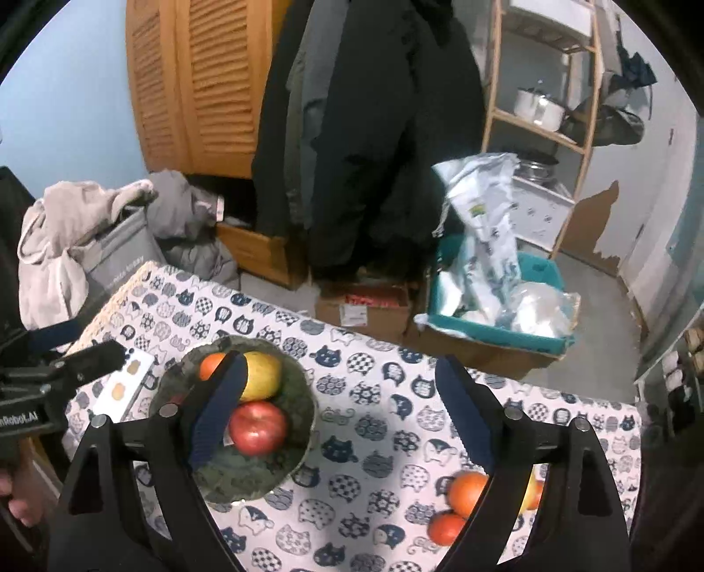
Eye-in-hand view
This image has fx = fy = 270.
the point at (416, 423) ↔ the point at (296, 287) distance (mm):
738
the point at (493, 296) z-depth (mm):
513
depth of the point at (410, 253) (mm):
639
